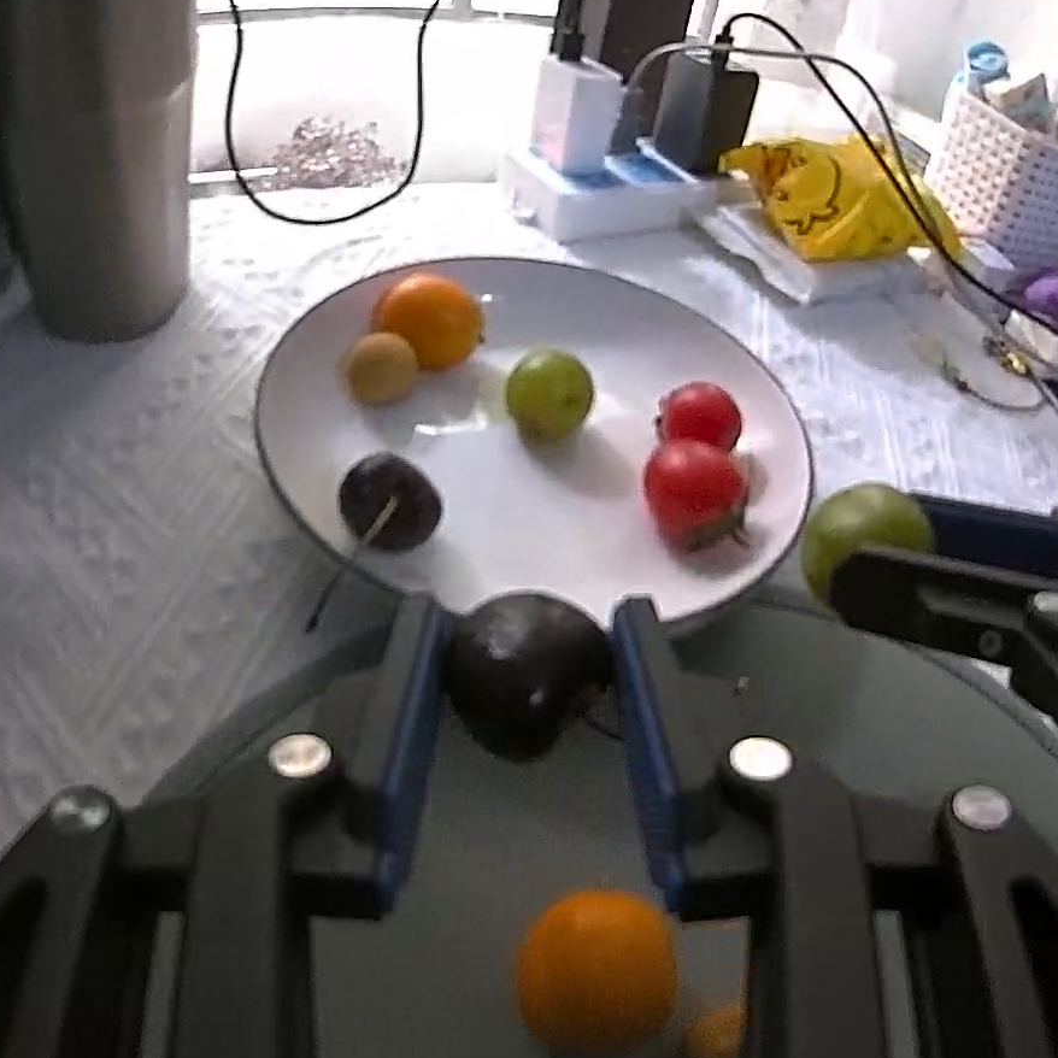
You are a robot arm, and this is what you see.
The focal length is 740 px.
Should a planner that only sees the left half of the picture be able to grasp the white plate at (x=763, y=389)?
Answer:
no
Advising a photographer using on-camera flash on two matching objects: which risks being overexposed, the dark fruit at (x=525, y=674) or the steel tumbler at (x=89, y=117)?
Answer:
the dark fruit
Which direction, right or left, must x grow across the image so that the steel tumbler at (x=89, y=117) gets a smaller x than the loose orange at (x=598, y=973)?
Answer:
right
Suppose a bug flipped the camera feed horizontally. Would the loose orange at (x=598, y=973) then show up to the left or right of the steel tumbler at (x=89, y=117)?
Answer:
left
